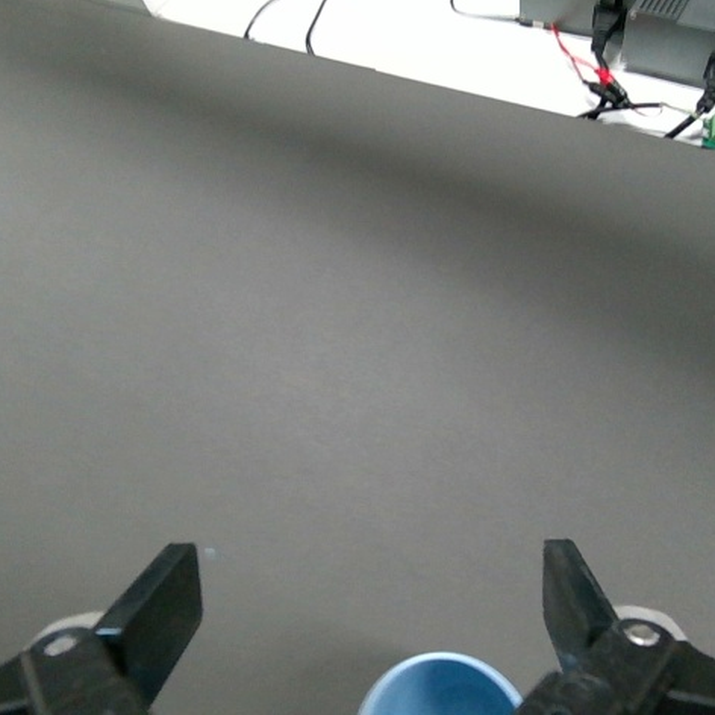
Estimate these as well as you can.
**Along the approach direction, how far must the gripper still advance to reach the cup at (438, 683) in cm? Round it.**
Around 7cm forward.

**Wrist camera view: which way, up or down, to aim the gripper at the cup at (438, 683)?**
That's a move down.

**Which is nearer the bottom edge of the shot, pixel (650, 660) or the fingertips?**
Pixel (650, 660) is nearer the bottom of the shot than the fingertips.

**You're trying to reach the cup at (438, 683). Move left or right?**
right

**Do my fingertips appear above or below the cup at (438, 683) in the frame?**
The fingertips appear above the cup at (438, 683) in the frame.

